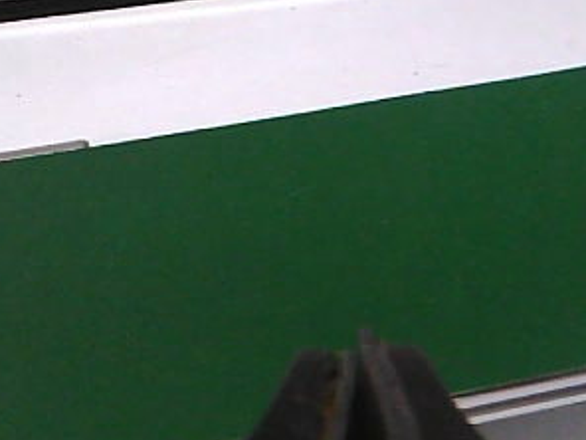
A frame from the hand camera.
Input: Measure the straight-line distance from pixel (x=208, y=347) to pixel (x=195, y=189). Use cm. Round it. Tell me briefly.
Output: Straight line: 8 centimeters.
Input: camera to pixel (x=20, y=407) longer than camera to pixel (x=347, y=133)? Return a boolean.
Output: False
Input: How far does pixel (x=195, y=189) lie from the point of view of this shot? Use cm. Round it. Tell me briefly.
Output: Looks like 40 centimeters.
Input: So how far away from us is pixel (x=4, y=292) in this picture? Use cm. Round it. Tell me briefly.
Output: Roughly 37 centimeters from the viewpoint.
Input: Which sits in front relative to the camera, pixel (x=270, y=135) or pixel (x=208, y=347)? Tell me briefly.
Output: The closer one is pixel (x=208, y=347).
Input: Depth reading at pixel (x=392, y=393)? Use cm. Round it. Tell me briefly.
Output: It's roughly 10 centimeters from the lens.
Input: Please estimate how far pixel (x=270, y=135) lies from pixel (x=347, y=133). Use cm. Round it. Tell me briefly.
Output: It comes to 3 centimeters.
